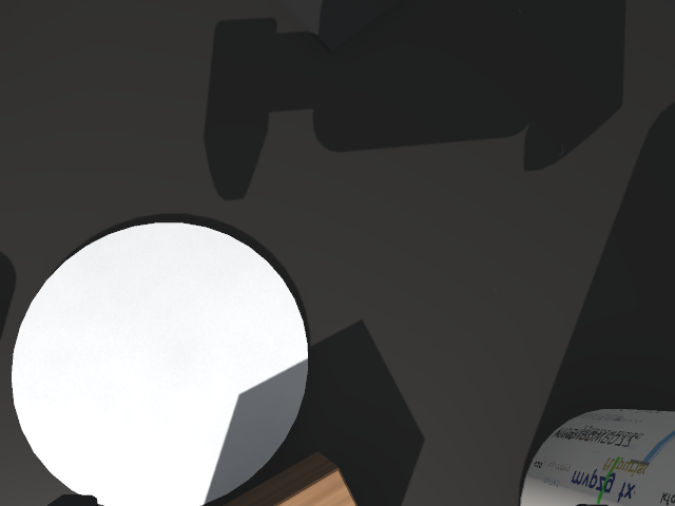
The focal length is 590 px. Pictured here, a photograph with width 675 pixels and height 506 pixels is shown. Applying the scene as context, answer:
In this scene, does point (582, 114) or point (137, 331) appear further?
point (582, 114)

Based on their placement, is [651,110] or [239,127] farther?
[651,110]

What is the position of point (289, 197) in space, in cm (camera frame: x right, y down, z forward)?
(-1.7, -2.0, 21.0)

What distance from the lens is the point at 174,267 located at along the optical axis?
194 mm

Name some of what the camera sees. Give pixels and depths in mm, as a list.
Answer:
- coaster (159, 367): 186 mm

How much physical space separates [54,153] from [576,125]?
19.7 cm

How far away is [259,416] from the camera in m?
0.19

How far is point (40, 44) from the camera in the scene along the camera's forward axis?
0.21 m

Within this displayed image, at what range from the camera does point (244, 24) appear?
222 millimetres

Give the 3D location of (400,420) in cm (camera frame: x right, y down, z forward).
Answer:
(2.1, 5.7, 19.9)

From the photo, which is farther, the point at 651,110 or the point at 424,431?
the point at 651,110

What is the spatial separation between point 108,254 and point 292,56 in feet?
0.33

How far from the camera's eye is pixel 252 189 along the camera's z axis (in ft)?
0.68

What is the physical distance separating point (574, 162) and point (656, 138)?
40 millimetres

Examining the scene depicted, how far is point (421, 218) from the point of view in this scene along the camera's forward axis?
21.6 cm

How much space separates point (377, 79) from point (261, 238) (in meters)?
0.08

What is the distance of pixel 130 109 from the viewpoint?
0.682 feet

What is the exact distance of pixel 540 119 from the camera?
234mm
